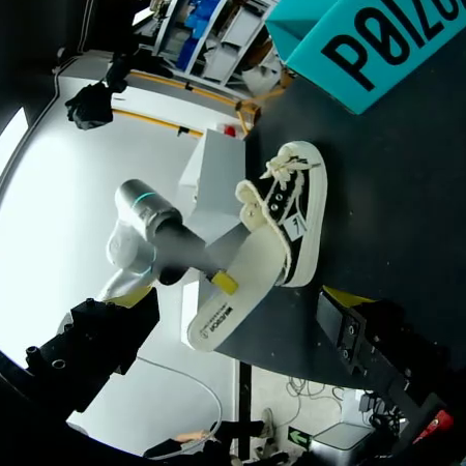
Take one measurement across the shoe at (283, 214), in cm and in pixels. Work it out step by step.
Actual size ~ 13.7 cm
Endpoints: (240, 214), (323, 214)
Size in the image = 323 - 240 = 83 px
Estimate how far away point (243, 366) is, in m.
1.517
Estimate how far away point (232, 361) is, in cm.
155.4
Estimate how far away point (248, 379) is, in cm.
147.8
